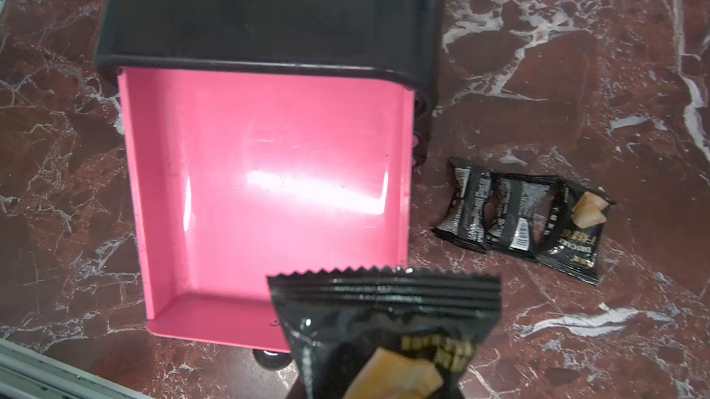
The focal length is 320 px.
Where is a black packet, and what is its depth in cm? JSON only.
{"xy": [461, 229], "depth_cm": 29.0}
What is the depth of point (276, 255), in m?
0.23
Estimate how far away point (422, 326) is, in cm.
7.3
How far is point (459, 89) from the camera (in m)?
0.33
